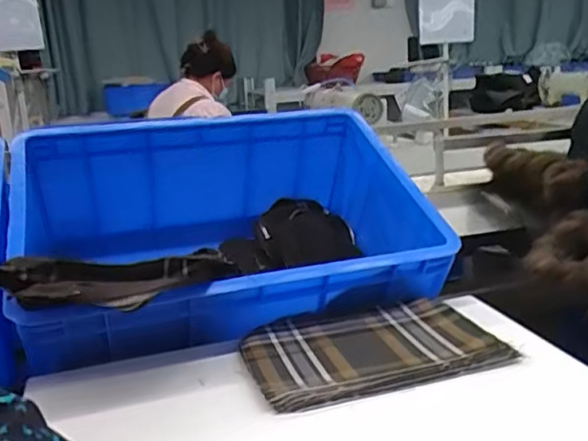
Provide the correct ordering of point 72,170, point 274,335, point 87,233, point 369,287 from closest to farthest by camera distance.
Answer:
point 274,335
point 369,287
point 72,170
point 87,233

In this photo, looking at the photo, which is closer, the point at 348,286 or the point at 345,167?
the point at 348,286

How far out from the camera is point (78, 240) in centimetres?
94.4

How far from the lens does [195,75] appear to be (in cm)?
230.4

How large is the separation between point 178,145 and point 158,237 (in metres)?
0.182

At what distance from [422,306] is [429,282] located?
0.174 feet

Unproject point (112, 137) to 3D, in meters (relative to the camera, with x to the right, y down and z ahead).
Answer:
(-0.259, -0.119, 0.843)

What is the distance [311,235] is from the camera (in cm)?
94.1

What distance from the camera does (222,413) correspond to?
0.544 m

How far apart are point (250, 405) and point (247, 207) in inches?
19.28

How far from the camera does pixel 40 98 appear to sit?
1.732 metres

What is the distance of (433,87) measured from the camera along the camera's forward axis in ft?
7.390

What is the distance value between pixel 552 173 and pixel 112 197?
2.475 feet

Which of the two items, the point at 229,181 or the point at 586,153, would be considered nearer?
the point at 229,181

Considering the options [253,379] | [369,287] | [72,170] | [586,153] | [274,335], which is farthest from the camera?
[586,153]

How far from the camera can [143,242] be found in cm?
99.4

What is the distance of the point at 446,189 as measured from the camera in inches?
46.49

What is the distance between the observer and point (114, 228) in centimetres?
95.7

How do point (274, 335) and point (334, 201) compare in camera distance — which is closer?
point (274, 335)

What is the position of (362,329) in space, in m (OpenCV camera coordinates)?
(0.077, 0.125, 0.672)

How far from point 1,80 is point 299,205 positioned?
3.087 ft

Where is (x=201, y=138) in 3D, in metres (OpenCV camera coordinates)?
(-0.140, -0.124, 0.896)

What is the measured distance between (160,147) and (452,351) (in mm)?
522
